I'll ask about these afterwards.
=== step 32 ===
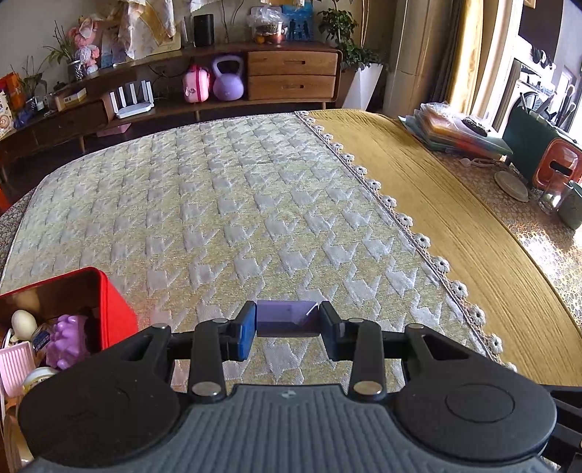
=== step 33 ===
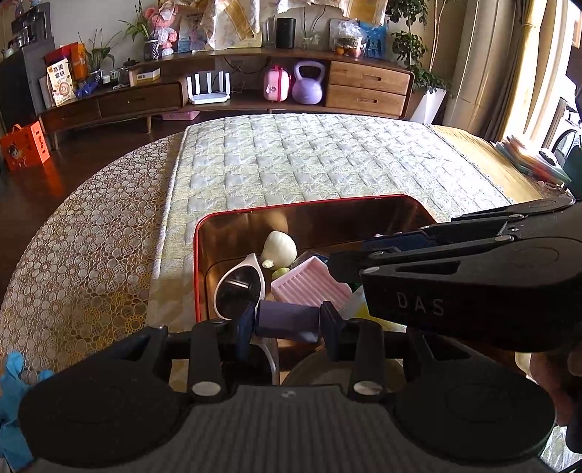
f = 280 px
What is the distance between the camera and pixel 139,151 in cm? approx. 39 cm
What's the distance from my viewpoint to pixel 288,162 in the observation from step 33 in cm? approx. 37 cm
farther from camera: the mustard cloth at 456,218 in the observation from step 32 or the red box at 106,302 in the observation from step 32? the mustard cloth
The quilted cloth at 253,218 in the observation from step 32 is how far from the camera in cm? approx. 30 cm
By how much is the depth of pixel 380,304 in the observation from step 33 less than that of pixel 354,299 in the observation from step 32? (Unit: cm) 13 cm
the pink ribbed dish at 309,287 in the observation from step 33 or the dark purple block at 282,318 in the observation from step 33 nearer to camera the dark purple block
